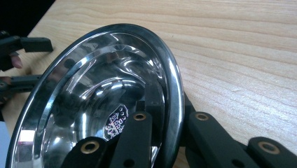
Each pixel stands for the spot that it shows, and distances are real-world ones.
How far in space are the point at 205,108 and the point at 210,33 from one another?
6.5 cm

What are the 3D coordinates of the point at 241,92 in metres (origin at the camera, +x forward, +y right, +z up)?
(0.101, 0.062, -0.006)

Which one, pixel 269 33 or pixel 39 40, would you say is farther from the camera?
pixel 39 40

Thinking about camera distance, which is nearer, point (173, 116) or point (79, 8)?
point (173, 116)

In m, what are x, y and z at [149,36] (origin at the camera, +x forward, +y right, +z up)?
(0.101, 0.001, 0.031)

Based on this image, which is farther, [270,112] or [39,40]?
[39,40]

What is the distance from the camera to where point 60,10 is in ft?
1.096

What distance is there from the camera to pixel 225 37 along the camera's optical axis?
0.401 ft

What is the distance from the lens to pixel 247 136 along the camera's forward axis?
0.294ft

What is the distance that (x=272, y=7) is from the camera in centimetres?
11.4

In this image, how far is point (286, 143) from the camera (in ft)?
0.265

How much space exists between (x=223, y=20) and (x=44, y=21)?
0.396 metres

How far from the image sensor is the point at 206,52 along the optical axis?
12.5 cm

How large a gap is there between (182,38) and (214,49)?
3.3 cm

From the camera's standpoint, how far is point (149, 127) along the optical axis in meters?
0.064

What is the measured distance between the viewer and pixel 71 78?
0.174m

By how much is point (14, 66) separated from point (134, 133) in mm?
286
